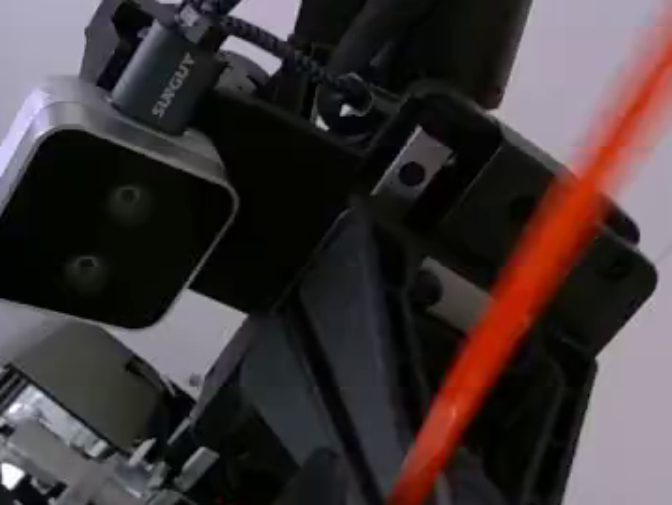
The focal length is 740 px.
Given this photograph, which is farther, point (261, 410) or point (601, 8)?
point (601, 8)

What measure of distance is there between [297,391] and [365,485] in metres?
0.030

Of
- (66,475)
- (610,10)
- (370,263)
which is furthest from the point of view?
(66,475)

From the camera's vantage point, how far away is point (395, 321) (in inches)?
5.33

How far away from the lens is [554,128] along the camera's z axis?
29.88 inches

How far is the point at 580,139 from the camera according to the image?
760mm

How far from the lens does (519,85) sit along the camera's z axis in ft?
2.464

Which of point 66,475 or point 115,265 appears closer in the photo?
point 115,265

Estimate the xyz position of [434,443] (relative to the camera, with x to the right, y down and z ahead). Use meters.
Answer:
(0.012, 0.023, 0.090)

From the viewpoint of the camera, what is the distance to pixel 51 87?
0.142 metres

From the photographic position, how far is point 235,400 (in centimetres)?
17.1

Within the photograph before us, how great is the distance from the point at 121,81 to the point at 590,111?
0.690m

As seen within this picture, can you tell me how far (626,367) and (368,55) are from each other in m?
0.594

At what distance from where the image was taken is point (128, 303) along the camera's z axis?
159mm

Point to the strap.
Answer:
(594, 186)

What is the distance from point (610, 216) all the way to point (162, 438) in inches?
69.06

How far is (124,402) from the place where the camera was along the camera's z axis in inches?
67.71

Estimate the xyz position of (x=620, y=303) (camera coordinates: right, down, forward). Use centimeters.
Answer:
(6.3, 1.1, 16.0)
